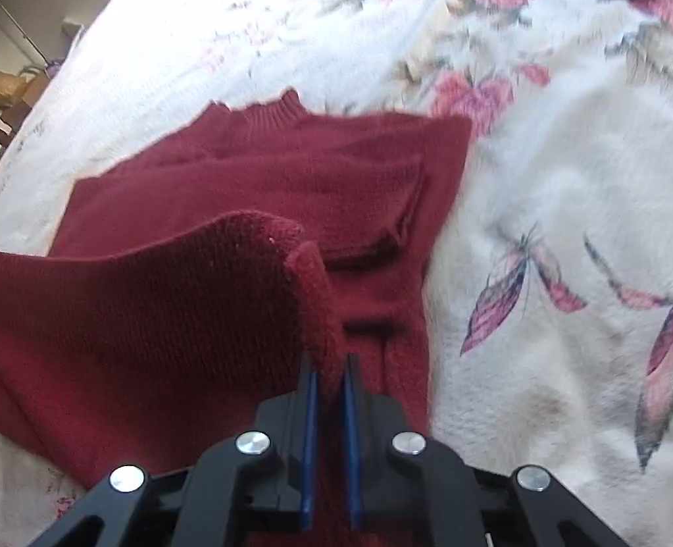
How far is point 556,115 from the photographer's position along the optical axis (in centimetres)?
26.4

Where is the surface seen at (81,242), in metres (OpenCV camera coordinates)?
(-0.285, -0.034, 0.388)

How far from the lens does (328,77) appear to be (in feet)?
1.32

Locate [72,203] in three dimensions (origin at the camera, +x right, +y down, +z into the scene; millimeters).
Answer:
(-342, -91, 442)

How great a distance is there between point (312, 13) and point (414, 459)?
1.951 ft

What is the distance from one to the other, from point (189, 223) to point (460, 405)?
265 millimetres

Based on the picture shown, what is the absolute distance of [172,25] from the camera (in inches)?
26.75

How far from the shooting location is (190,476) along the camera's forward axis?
67 mm

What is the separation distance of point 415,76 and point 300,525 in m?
0.38

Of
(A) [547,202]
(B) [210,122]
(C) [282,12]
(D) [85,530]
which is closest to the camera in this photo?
(D) [85,530]

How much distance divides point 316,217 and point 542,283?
6.42 inches

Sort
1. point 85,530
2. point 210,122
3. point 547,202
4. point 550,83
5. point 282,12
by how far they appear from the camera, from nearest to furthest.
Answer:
point 85,530, point 547,202, point 550,83, point 210,122, point 282,12

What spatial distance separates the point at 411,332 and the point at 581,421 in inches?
4.41

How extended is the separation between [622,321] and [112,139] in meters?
0.63

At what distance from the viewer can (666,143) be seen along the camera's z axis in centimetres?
21.8

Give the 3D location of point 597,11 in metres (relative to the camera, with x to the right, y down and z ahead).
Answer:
(0.280, -0.279, 0.298)

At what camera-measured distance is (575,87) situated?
267mm

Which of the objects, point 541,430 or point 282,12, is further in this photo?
point 282,12

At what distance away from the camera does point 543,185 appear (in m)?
0.24

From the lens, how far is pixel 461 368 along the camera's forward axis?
0.709ft

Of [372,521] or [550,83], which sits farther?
[550,83]

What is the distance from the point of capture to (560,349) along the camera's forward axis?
0.652 ft

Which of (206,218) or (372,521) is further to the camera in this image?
(206,218)
